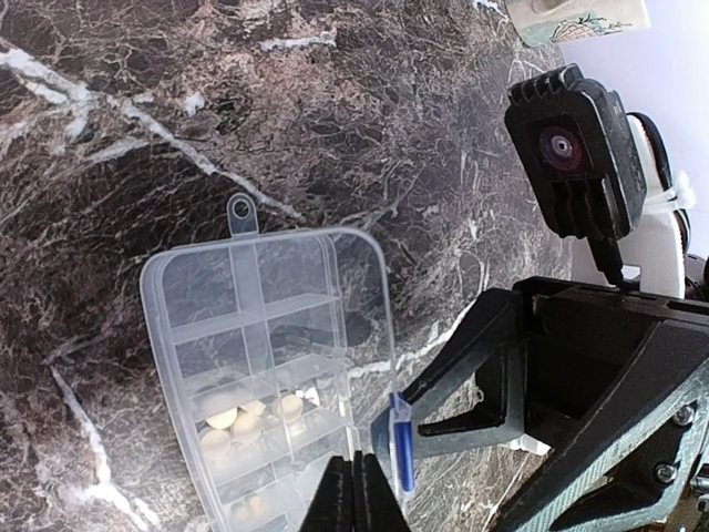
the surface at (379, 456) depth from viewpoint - 11.6 cm
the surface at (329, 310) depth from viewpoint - 16.0 cm
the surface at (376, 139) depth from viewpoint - 17.8 cm
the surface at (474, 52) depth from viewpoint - 24.8 cm
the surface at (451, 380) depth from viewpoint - 12.4 cm
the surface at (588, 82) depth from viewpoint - 8.2 cm
